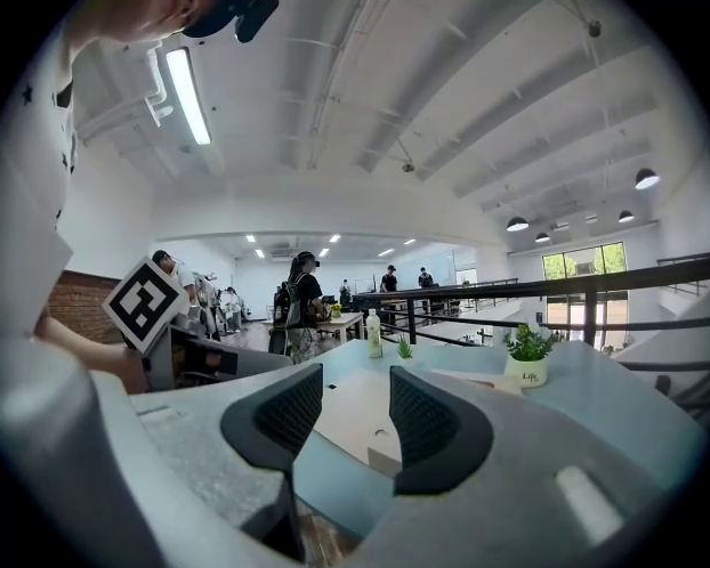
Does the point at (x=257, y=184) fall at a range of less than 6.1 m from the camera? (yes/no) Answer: Yes.
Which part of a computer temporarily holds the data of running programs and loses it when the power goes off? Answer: RAM (main memory)
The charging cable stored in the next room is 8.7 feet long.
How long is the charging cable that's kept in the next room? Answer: 8.7 feet
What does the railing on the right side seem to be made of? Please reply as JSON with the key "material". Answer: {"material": "metal"}
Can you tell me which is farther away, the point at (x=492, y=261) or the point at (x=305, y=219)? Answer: The point at (x=492, y=261).
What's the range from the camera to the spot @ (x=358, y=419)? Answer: 0.35 m.
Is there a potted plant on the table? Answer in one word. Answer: Yes
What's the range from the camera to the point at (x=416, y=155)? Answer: 3.03 m.
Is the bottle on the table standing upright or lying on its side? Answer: Standing upright
